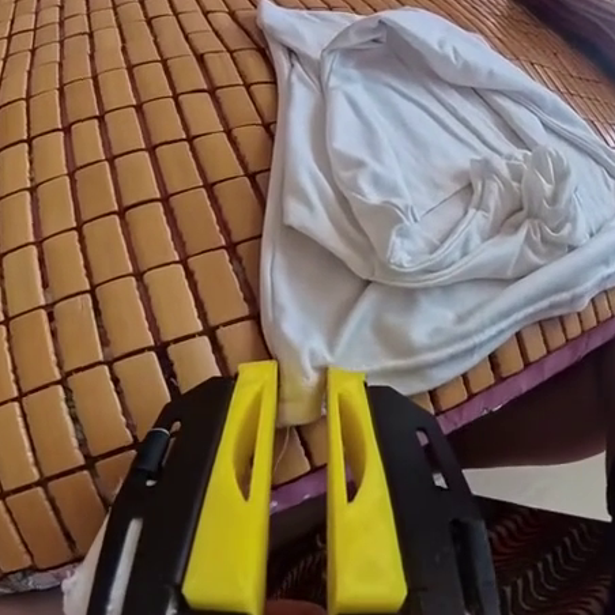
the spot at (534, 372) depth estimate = 21.3 cm
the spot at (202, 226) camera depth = 18.8 cm
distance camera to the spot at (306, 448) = 16.3 cm
